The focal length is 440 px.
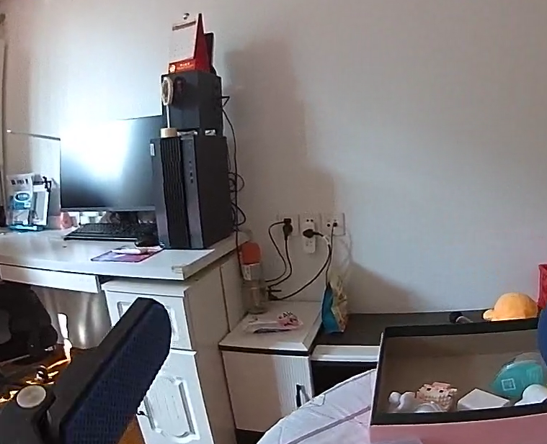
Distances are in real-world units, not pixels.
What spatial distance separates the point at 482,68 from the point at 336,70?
54.4 centimetres

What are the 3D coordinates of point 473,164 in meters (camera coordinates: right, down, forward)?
(0.708, -0.199, 1.460)

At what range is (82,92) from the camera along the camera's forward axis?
190.9cm

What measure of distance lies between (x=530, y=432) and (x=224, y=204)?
52.86 inches

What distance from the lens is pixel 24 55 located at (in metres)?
2.021

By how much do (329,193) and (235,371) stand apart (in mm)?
722

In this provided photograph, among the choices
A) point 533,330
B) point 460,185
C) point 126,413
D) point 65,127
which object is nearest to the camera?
point 126,413

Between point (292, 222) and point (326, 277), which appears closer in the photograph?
point (326, 277)

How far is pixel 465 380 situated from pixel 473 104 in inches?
46.93

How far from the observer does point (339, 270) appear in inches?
64.90

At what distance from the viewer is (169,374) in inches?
51.47

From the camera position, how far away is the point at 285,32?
1592 millimetres

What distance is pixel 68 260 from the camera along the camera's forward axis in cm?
138.6

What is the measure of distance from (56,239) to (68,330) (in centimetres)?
71.4

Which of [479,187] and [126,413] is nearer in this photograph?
[126,413]

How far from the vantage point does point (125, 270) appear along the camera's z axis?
129.5 centimetres

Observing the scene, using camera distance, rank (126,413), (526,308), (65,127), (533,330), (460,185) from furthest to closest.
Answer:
(65,127), (460,185), (526,308), (533,330), (126,413)

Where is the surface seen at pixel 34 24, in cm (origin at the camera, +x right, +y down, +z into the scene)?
(-134.7, -100.0, 198.1)

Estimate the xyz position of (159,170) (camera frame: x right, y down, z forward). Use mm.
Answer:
(-375, -159, 1414)

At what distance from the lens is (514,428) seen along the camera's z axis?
0.372 m

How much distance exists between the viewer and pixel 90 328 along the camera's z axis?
7.021 ft

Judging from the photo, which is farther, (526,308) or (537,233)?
(537,233)

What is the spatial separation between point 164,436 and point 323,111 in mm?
1296
